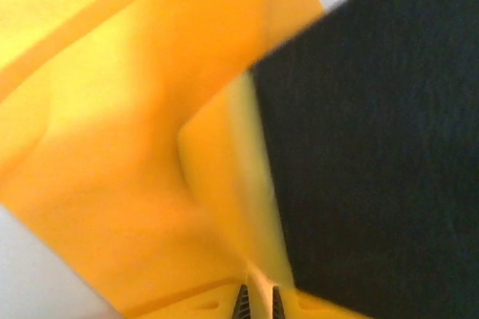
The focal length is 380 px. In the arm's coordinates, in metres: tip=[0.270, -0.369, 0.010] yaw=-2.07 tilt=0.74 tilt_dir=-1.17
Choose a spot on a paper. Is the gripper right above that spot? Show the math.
Paper: at (113, 192)
Where the gripper would land: (253, 299)
Offset right in the picture ~ -0.034 m
Offset up in the picture ~ 0.027 m
Picture right, in the arm's axes = (cos(yaw), sin(yaw)) = (cos(-2.07), sin(-2.07)) = (-0.479, -0.878)
Picture up, in the arm's axes = (-sin(yaw), cos(yaw)) = (0.878, -0.479)
Move = offset right * picture right + offset up * picture up = -0.034 * (-0.479, -0.878) + 0.027 * (0.878, -0.479) = (0.040, 0.017) m
Goal = tip + move = (0.270, -0.369) + (0.040, 0.017) = (0.310, -0.352) m
Length of the move = sqrt(0.040**2 + 0.017**2) = 0.043 m
Lined up (within 0.02 m)? 0.043 >= 0.02, so no
